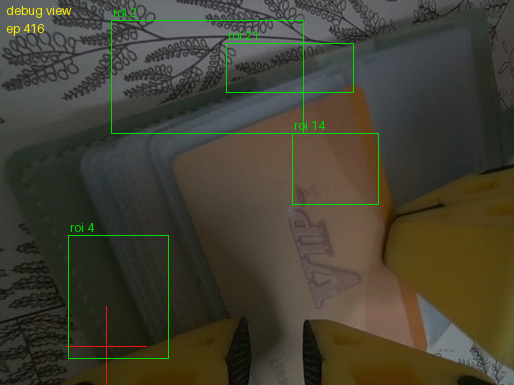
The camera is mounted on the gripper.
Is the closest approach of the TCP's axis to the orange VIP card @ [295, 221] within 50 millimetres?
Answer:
Yes
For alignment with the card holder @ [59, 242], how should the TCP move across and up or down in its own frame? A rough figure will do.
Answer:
Left: 45 millimetres; up: 27 millimetres
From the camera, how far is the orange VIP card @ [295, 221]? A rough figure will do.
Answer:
99 millimetres
